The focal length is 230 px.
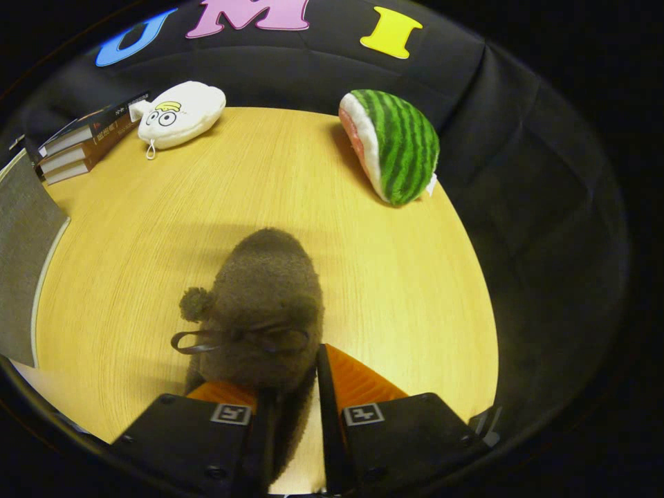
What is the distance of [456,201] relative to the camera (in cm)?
71.9

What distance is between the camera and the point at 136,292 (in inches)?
6.03

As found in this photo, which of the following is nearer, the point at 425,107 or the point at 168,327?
the point at 168,327

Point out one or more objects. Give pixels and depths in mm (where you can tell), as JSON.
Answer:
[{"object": "wooden table", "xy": [394, 290], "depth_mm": 228}, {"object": "brown fuzzy shoe", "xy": [263, 305]}, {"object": "grey fabric storage box", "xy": [14, 256]}, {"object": "white plush toy", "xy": [180, 115], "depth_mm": 239}, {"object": "watermelon-slice plush", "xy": [398, 145], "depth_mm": 261}]

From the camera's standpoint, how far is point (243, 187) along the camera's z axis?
0.266m

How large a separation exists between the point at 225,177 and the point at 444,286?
0.324m

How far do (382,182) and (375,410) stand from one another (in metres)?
0.283

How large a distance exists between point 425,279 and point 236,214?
0.232 m

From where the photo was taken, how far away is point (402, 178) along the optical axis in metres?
0.279

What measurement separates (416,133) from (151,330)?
402 mm

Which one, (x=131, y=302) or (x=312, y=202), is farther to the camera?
(x=312, y=202)

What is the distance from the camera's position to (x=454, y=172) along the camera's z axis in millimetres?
707

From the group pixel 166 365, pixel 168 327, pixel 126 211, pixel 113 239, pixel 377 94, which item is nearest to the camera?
pixel 166 365

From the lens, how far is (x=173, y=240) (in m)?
0.198

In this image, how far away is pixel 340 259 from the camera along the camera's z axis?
0.771 ft

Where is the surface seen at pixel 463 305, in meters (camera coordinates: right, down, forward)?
(0.167, 0.077, 0.241)

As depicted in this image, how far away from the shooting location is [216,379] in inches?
3.51

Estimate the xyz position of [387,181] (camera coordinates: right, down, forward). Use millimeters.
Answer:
(75, -101, 282)
